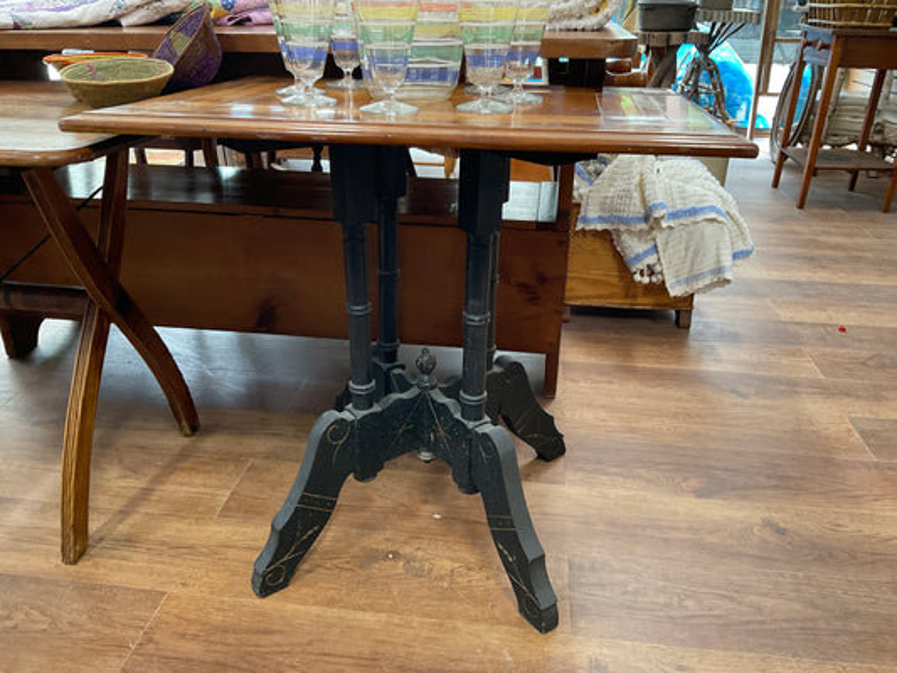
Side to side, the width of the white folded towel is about 0.39 meters.
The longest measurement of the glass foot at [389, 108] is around 0.07 meters.
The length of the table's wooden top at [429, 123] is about 0.85 meters.
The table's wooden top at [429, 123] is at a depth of 1.40 meters.
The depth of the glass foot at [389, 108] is 1.46 meters.
